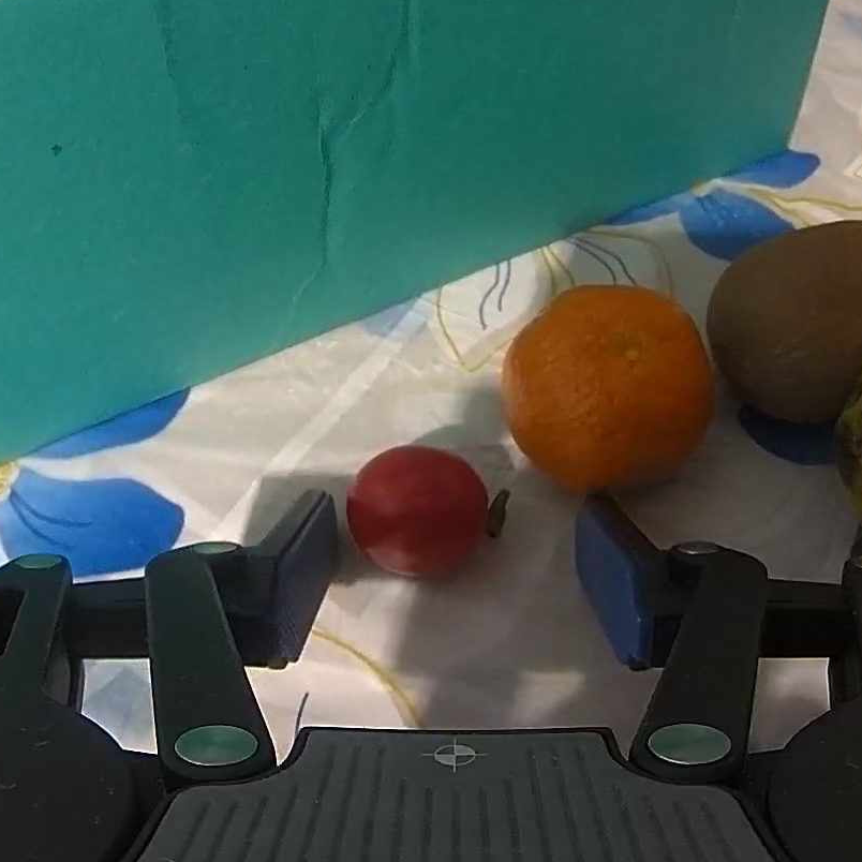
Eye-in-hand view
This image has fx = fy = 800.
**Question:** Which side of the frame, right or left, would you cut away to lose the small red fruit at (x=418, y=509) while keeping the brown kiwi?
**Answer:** left

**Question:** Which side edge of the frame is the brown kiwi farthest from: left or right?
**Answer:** left

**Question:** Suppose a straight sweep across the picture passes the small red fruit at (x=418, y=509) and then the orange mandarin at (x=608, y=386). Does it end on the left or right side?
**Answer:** right

